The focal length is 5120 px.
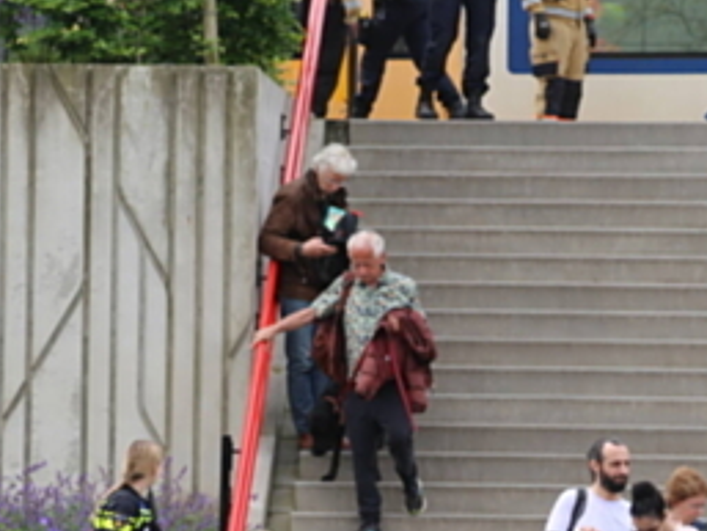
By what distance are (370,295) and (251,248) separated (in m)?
2.80

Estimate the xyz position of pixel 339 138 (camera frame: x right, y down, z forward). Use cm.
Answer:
(-9, -82, 3299)

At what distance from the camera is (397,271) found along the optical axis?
30.8 meters

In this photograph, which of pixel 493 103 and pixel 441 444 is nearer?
pixel 441 444

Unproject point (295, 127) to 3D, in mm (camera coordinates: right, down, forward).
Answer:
(-352, -838, 31194)

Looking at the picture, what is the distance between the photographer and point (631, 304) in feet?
101

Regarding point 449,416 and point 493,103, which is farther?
point 493,103

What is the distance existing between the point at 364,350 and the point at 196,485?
3.03 meters

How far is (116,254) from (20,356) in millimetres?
835

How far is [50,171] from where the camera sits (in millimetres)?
30293

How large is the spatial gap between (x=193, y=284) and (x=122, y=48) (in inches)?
67.3

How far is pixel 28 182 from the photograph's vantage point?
30.3m

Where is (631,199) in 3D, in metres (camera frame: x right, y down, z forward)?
(1.74, -0.41, 31.97)

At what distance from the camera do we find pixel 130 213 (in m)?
30.1

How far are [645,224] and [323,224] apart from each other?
3.32 metres

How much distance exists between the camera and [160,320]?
29.9 metres

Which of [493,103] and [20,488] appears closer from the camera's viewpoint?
[20,488]

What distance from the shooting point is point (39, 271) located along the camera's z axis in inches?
1189

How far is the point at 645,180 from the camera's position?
3221 cm

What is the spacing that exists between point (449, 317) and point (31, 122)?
2.73m

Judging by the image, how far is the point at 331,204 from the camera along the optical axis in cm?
2906
